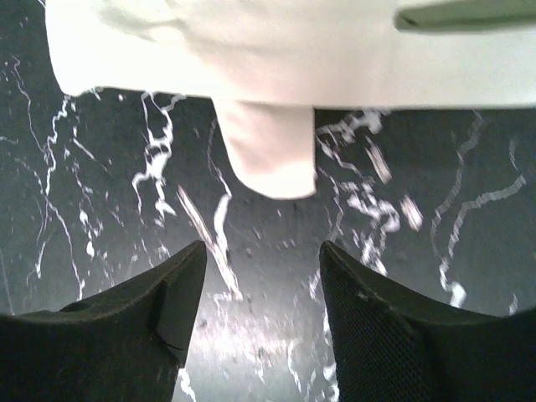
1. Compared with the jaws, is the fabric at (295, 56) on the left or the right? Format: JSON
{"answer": "right"}
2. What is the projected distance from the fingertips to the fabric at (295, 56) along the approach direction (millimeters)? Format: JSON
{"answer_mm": 87}
